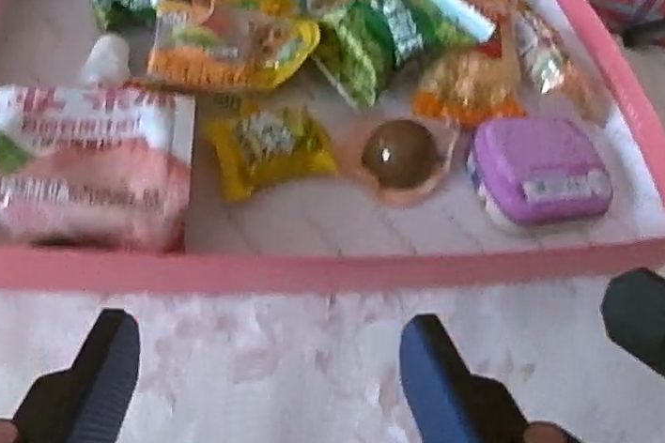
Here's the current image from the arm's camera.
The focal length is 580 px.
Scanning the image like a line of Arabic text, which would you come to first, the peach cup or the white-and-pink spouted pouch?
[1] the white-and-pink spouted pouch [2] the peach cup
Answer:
[2]
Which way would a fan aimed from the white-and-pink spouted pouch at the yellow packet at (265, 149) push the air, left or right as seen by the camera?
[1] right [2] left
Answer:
[1]
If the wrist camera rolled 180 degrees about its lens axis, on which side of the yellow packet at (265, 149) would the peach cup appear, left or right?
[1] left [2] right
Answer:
[1]
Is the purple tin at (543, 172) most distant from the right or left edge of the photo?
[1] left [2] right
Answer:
[1]
